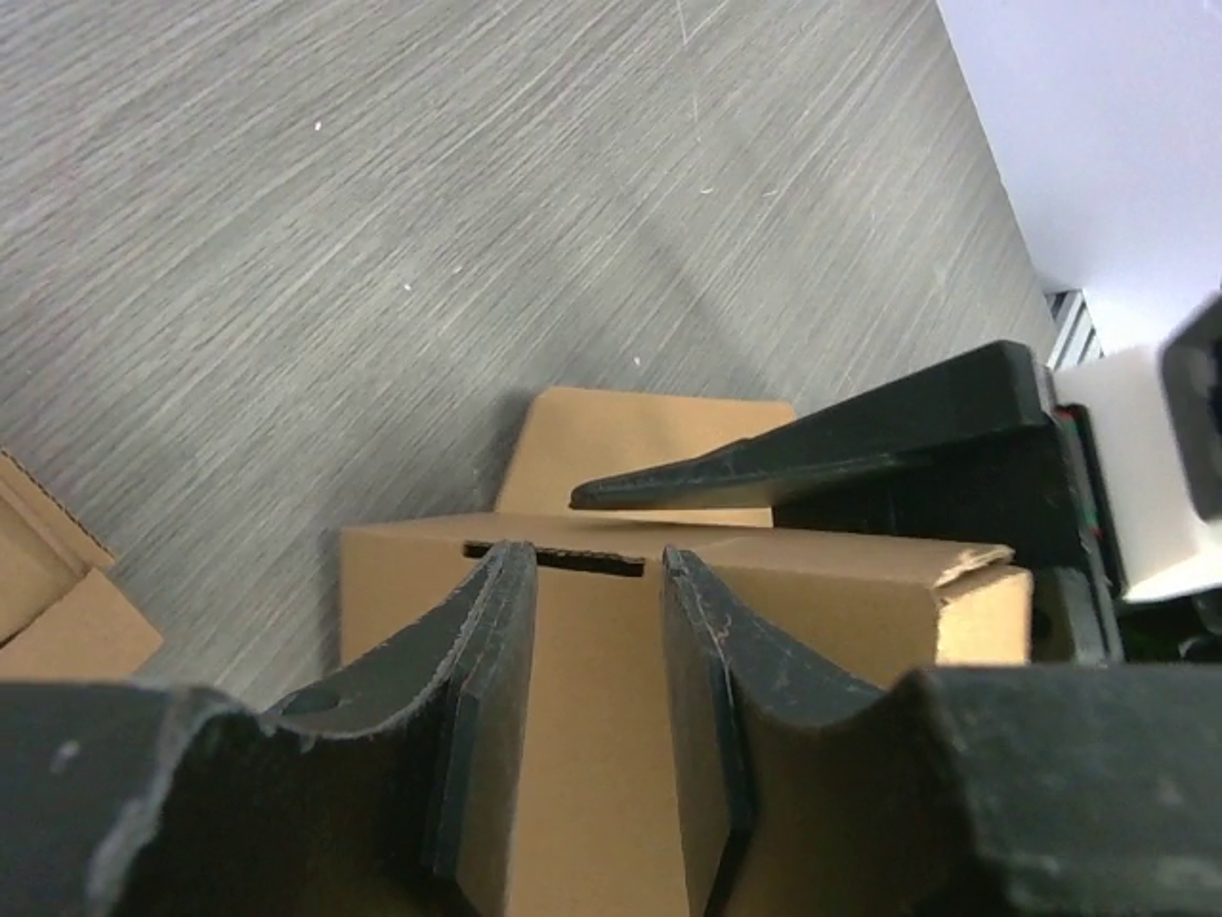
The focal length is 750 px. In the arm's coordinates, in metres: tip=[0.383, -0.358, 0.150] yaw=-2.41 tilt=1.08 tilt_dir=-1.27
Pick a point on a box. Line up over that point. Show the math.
Box: at (69, 625)
Going straight down, the gripper lands at: (410, 536)
Offset right in the image ≈ -0.080 m
Offset up in the image ≈ -0.021 m
Image right, in the arm's axes = (cos(yaw), sin(yaw)) = (cos(-2.41), sin(-2.41)) = (-0.744, -0.668)
Image up, in the arm's axes = (-sin(yaw), cos(yaw)) = (0.668, -0.744)
Move = offset right × image right + offset up × image up = -0.080 × (-0.744, -0.668) + (-0.021) × (0.668, -0.744) = (0.045, 0.069) m
Target = tip + move = (0.383, -0.358) + (0.045, 0.069) = (0.428, -0.289) m
Distance to move = √(0.045² + 0.069²) = 0.082 m
Lined up to begin with (within 0.02 m)? 0.082 ≥ 0.02, so no
